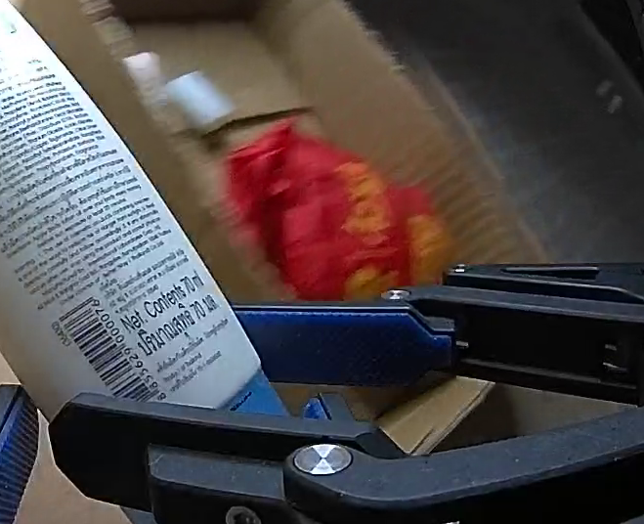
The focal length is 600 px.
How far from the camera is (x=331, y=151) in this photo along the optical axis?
28.9cm

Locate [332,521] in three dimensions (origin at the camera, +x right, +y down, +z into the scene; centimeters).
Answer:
(0.3, 3.3, 7.1)

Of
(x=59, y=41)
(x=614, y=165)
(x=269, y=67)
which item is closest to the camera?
(x=59, y=41)

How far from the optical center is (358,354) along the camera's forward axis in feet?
0.43

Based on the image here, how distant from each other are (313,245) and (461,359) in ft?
0.43

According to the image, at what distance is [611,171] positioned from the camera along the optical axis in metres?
0.84

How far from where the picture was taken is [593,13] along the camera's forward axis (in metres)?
1.46

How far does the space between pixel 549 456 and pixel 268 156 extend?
216 millimetres

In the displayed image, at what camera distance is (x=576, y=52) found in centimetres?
113.3

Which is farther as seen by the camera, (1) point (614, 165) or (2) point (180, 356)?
(1) point (614, 165)

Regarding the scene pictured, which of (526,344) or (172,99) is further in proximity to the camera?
(172,99)

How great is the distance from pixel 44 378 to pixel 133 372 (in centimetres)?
1.7

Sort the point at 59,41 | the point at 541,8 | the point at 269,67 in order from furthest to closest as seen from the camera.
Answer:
the point at 541,8
the point at 269,67
the point at 59,41

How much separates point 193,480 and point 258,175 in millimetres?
199

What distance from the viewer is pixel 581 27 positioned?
54.88 inches

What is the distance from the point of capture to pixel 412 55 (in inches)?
21.47

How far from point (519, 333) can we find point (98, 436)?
0.09 metres

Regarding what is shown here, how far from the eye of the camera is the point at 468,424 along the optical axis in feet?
1.14

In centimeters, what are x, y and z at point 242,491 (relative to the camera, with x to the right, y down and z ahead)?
(-1.0, 3.2, 7.8)

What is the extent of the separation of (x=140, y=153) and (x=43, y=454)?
122 mm

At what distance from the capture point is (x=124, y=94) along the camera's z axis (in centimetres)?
21.8

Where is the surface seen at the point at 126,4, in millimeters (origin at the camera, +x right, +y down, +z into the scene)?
(-104, -145, 303)

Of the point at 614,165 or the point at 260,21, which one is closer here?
the point at 260,21
